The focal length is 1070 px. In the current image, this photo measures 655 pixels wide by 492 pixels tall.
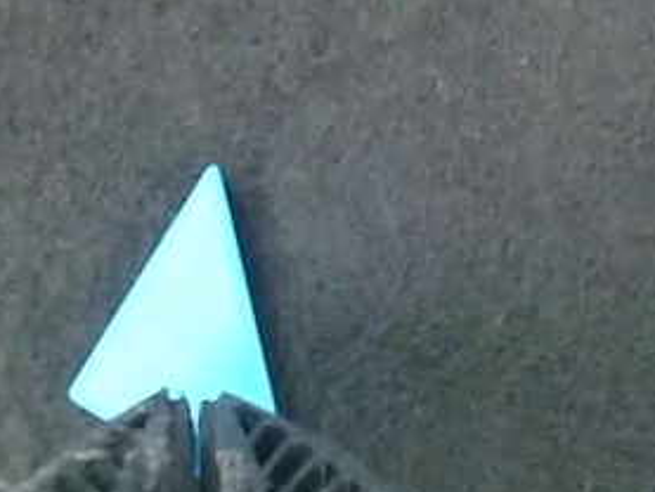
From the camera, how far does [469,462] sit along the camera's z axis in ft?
0.484

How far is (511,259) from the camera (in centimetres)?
14.9

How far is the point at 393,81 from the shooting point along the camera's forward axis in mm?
148

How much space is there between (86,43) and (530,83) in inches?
2.39

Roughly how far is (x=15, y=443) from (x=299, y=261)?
4.5cm

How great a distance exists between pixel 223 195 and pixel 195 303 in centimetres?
1.5

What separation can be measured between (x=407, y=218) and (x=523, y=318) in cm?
2.1

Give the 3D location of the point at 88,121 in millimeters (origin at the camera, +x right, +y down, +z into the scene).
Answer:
(-32, -17, 143)

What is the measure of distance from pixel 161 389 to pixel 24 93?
0.142ft

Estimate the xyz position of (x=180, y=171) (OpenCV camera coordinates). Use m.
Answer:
(-0.020, -0.010, 0.144)

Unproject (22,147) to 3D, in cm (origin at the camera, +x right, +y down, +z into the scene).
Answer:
(-4.1, -1.3, 14.2)

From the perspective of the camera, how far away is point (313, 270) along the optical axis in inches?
5.74

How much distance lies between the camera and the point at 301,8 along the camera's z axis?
146mm

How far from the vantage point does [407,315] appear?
0.147 meters

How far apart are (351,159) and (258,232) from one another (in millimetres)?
16

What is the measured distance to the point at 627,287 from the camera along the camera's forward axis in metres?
0.151

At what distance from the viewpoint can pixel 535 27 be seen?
150 millimetres

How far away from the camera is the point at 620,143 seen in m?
0.151
